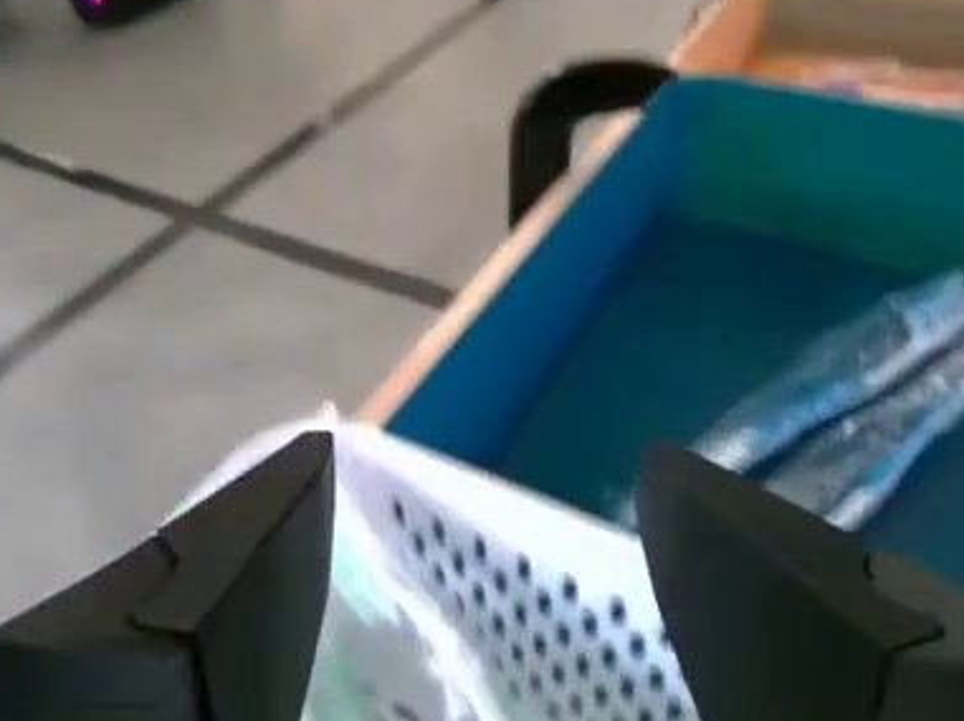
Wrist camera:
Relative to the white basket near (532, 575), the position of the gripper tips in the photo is higher.
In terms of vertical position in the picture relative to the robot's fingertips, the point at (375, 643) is further down.
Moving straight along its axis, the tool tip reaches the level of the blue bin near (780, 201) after 10.2 inches.
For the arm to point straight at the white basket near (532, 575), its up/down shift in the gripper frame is 2.0 inches down.
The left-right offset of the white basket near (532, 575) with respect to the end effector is 0.5 inches right.
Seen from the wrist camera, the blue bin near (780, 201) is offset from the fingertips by 5.7 inches right.
